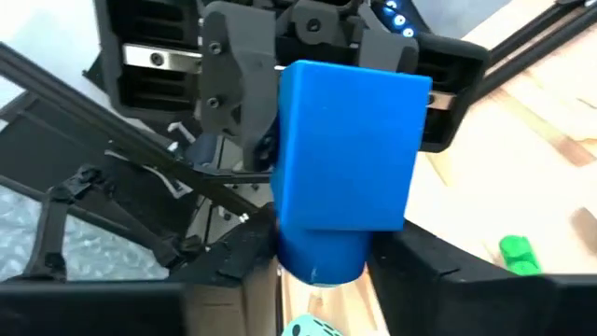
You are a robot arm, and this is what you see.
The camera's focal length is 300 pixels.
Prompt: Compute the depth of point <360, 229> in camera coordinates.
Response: About 0.076 m

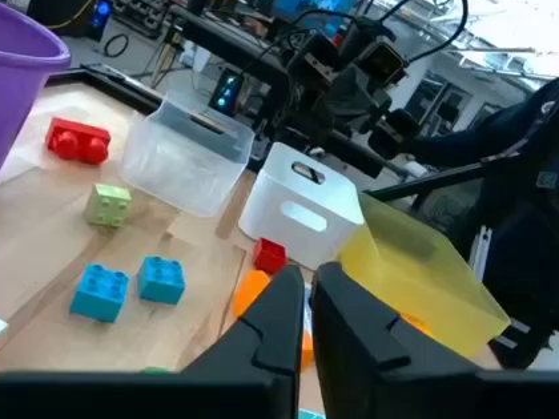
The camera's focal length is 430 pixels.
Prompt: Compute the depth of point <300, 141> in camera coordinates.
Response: About 0.734 m

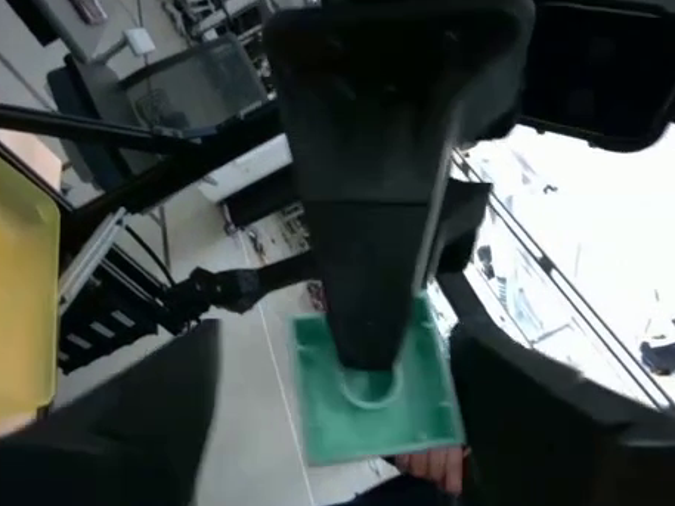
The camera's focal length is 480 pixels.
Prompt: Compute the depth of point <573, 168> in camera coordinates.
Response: About 3.723 m

